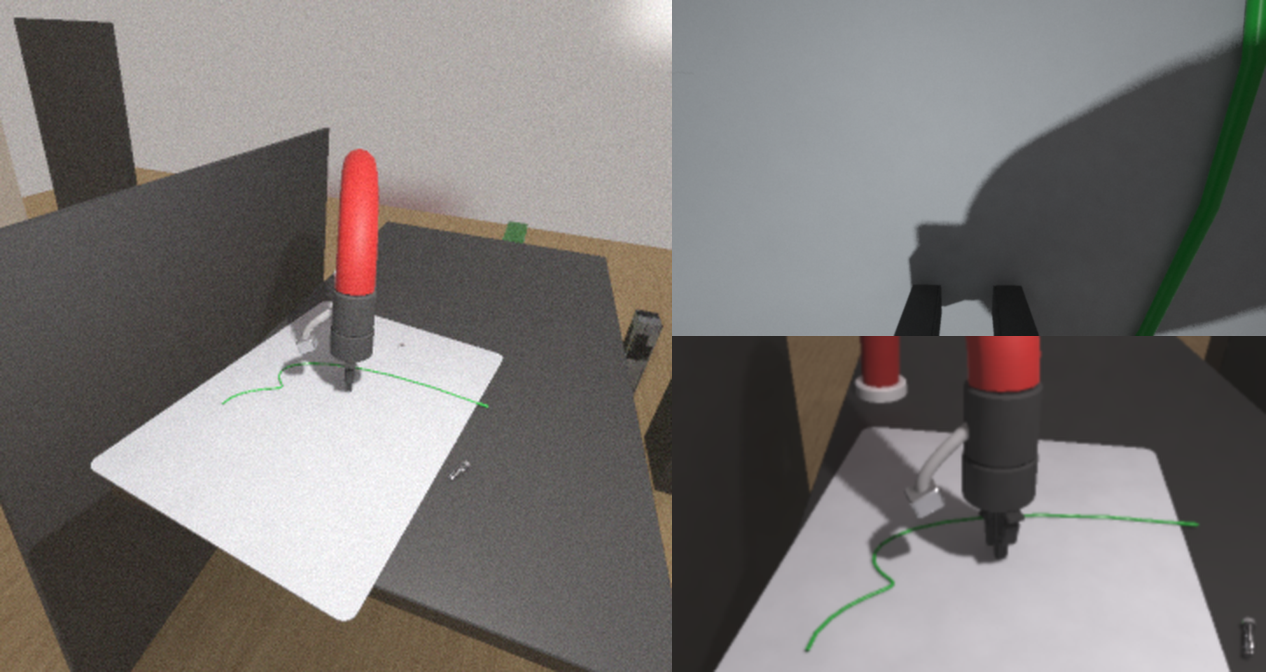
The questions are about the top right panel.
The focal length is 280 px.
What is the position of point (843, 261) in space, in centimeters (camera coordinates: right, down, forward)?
(-4.1, 3.1, 9.2)

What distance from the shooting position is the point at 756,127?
0.08 meters

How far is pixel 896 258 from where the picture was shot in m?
0.09

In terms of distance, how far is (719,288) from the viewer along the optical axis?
0.10 metres

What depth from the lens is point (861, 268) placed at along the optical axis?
0.306 ft

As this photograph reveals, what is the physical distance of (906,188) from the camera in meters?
0.08

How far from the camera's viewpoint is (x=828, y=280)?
9.6 cm

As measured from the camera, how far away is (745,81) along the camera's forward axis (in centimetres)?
7.2

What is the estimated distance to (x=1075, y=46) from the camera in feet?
0.22

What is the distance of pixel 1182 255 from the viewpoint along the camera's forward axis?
0.274 ft
